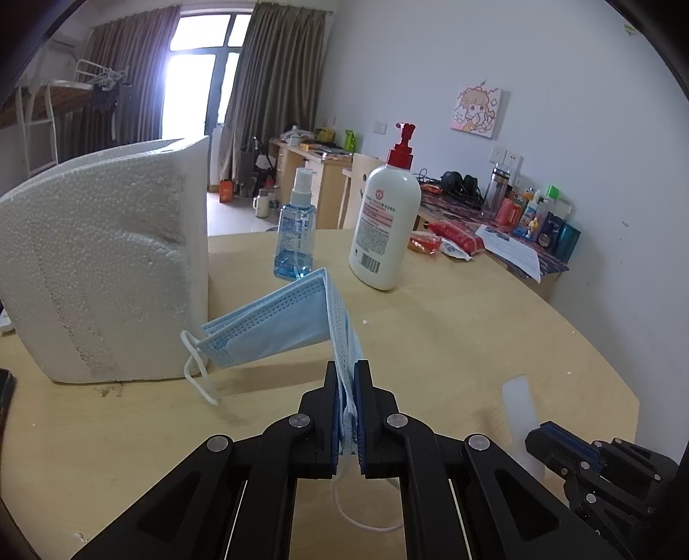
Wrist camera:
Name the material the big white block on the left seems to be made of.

Polystyrene foam

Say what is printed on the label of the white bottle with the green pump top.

The pump top is red, not green

Along the viewing direction, how far away is the table at pixel <473, 335>?

It's roughly 11.2in from the lens.

Ranking the surface at <147, 424> and the surface at <529, 331> by distance from the camera, which comes out farther?

The surface at <529, 331> lies farther out.

What margin of depth does the surface at <480, 127> have over the folded blue face mask at pixel <275, 323>?

Just about 33.5in.

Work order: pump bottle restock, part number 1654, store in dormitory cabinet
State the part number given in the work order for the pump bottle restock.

1654

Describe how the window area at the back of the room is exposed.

Very bright, overexposed

How far away does the surface at <487, 108> sit from the point where this was shot?

Around 36.7in.

